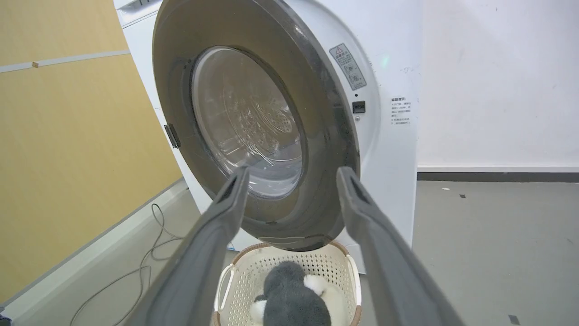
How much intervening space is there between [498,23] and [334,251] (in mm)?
829

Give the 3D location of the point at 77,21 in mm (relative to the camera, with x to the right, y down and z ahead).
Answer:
(-855, -566, 831)

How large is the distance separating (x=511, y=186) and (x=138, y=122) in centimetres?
162.4

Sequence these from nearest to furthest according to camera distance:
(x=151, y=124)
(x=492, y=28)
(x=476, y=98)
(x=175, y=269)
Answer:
(x=175, y=269)
(x=492, y=28)
(x=476, y=98)
(x=151, y=124)

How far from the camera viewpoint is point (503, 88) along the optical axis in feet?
2.29

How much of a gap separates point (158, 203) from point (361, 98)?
3.880 ft

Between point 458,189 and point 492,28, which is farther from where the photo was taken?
point 458,189

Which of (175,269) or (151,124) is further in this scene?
(151,124)

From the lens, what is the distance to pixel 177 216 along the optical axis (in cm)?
109.1

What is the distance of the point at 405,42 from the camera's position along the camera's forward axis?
1.061ft

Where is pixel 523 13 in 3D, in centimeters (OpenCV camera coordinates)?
(68.6, -43.4, 59.8)

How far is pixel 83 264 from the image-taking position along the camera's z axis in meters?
0.87

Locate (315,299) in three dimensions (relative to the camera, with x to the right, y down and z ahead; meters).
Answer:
(0.058, 0.306, 0.488)

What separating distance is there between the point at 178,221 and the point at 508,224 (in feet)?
4.21

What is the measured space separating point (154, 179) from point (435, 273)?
1.25m

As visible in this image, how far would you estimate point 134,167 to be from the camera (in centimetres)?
105.2

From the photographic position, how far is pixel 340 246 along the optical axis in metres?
0.53

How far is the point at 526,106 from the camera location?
2.284ft

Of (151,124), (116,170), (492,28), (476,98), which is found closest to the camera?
(492,28)

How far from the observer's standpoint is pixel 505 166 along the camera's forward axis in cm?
79.5

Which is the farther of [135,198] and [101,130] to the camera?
[135,198]

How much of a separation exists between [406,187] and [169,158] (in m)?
1.19

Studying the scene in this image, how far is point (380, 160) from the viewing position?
424 mm
